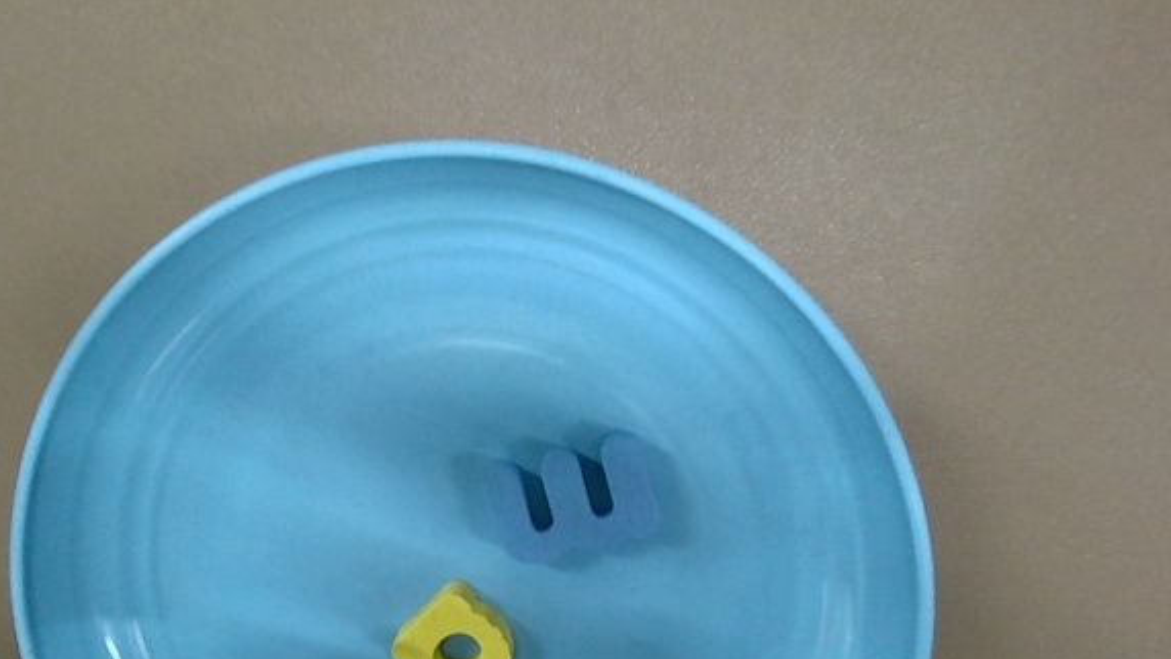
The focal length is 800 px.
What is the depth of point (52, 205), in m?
0.187
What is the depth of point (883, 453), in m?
0.159
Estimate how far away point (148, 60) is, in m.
0.179
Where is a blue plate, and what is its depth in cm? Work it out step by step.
Location: (281, 412)
Edge pixels: (15, 515), (924, 524)
Apparent span = sqrt((924 - 15)**2 + (524 - 515)**2) = 909 px
Real span ~ 19.0 cm
Depth = focal length * real span / apparent span = 800 * 19.0 / 909 = 16.7 cm
